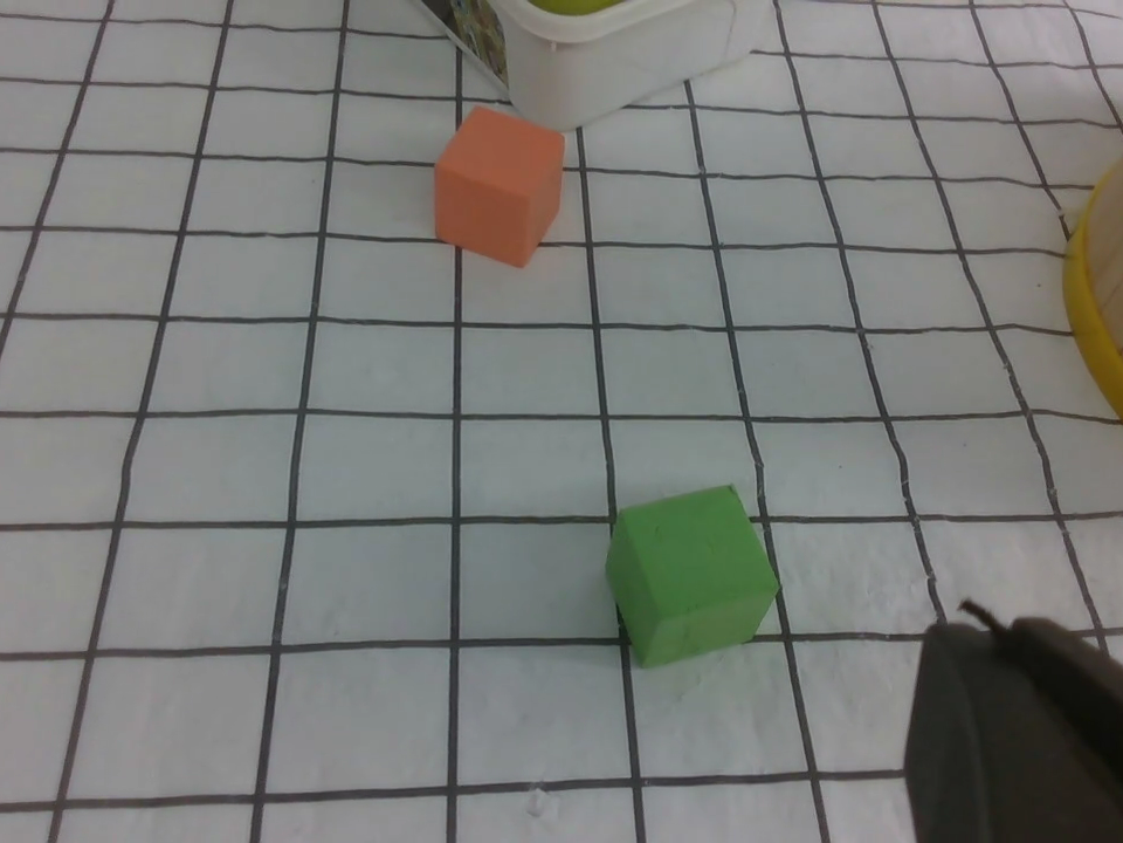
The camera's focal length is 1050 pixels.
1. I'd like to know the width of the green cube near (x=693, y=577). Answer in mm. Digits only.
45
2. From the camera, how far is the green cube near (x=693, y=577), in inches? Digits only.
11
